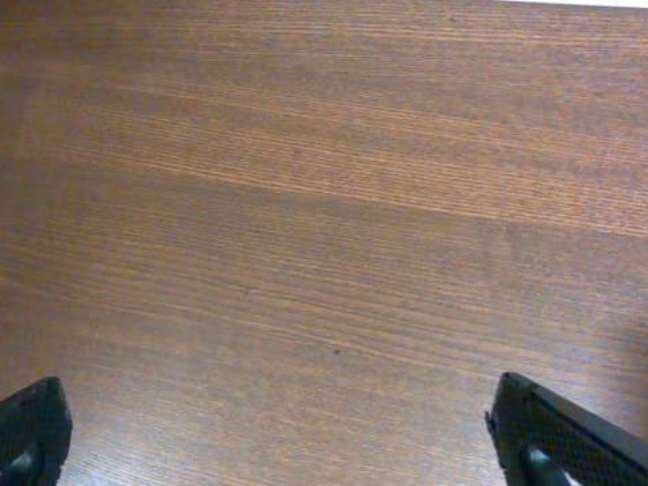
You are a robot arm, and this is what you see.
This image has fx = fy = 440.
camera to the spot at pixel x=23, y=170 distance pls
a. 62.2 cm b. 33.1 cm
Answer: b
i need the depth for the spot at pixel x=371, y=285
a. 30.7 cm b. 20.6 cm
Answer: a
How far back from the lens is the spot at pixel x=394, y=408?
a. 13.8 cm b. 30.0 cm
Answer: b
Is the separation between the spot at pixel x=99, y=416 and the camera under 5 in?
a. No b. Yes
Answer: a
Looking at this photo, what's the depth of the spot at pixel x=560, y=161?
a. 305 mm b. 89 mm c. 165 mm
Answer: a
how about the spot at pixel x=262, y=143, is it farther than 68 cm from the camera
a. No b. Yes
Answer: a
